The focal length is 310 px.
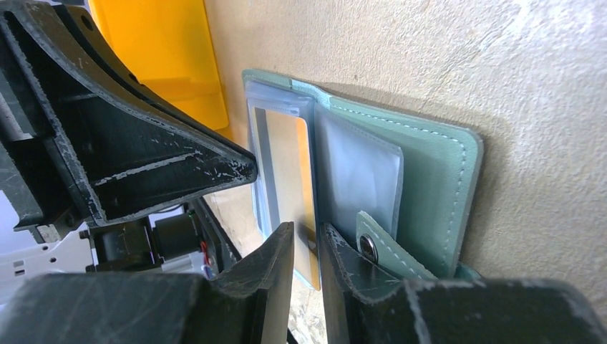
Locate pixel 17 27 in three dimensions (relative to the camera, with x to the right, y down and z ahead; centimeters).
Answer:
(-11.2, -5.7, 11.8)

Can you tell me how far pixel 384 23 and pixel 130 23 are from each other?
201 millimetres

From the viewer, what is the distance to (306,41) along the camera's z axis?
5.43 inches

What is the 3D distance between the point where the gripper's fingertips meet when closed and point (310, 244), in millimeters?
7

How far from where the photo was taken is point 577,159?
0.205ft

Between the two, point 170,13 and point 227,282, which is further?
point 170,13

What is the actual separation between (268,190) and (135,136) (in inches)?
2.86

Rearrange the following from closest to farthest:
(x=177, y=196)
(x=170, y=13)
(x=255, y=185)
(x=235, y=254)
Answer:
(x=177, y=196) < (x=255, y=185) < (x=170, y=13) < (x=235, y=254)

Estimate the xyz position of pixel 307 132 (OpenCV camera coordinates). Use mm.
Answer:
(-1, -18, 130)

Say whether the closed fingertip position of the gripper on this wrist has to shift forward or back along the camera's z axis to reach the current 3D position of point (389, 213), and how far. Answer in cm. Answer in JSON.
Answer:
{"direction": "back", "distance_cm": 4.7}

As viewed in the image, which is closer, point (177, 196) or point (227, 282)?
point (227, 282)

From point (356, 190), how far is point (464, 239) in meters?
0.040

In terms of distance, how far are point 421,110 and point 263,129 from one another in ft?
0.294

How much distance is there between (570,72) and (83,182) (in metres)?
0.178

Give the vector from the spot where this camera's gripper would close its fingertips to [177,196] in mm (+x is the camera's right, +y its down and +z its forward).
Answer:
(-69, -15, 18)

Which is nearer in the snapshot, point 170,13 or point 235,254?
point 170,13

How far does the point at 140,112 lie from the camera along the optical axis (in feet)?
0.472

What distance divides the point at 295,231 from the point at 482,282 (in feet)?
0.417

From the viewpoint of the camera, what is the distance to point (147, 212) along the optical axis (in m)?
0.161

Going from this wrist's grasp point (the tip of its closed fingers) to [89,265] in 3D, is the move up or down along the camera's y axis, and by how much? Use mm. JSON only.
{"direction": "down", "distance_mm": 86}

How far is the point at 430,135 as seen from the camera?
0.286 feet

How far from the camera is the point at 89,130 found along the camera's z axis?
0.145 meters

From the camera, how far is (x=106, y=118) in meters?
0.146

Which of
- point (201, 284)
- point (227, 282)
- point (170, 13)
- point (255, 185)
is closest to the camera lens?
point (201, 284)

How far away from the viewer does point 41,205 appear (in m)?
0.133

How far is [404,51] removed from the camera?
0.093 meters

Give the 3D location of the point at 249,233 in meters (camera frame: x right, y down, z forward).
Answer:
(-0.056, 0.054, 0.291)
